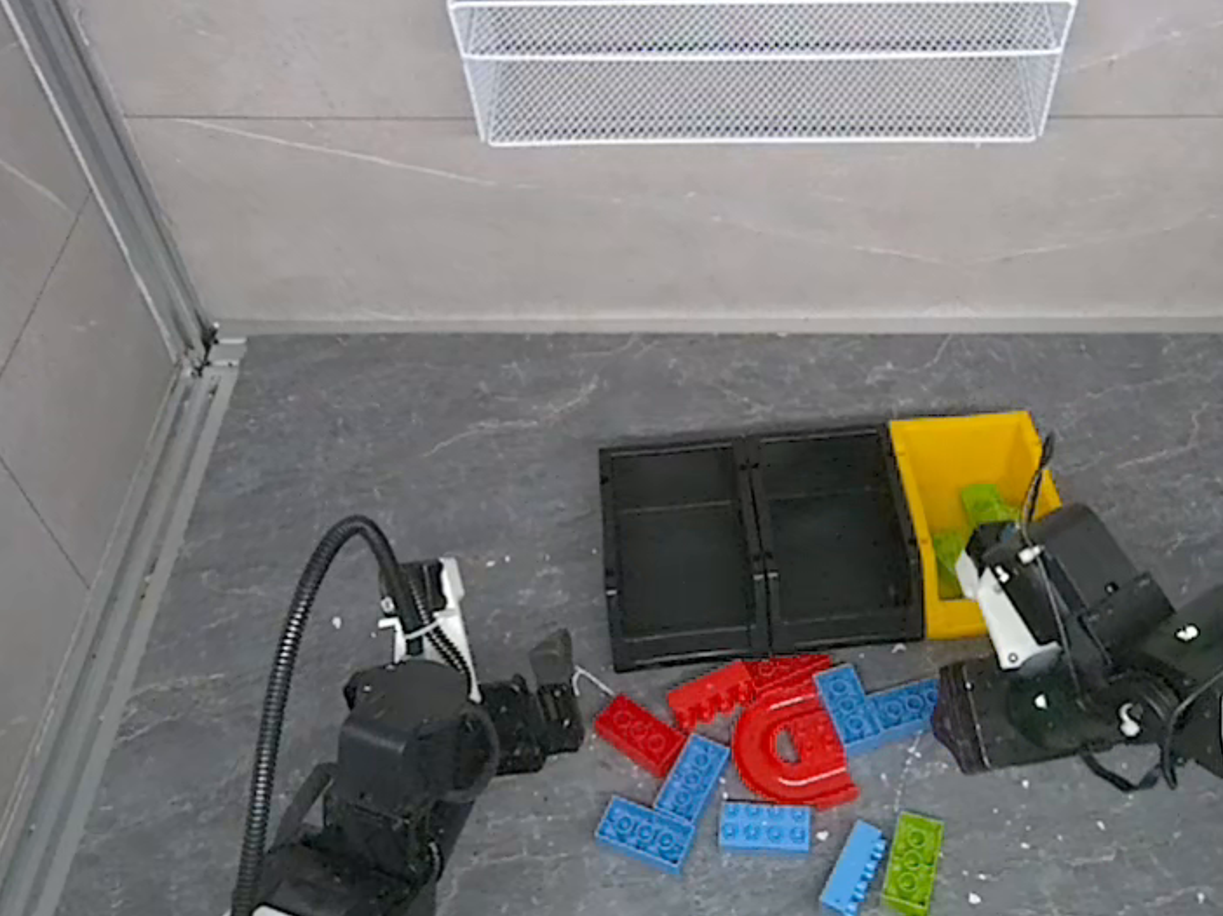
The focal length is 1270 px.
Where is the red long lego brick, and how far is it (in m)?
(722, 695), 0.959 m
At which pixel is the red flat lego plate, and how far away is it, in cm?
(655, 744), 93.5 cm
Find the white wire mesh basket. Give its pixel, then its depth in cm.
(563, 42), 90.3 cm
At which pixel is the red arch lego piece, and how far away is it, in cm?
(791, 747), 94.6 cm
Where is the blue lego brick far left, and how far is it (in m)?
(640, 829), 0.898 m
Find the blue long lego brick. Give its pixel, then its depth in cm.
(690, 782), 91.9 cm
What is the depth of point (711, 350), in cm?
122.2
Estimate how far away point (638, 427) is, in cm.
115.8
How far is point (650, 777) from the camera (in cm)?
92.9
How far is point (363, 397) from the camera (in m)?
1.182
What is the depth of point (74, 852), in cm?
91.3
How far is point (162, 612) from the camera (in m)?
1.037
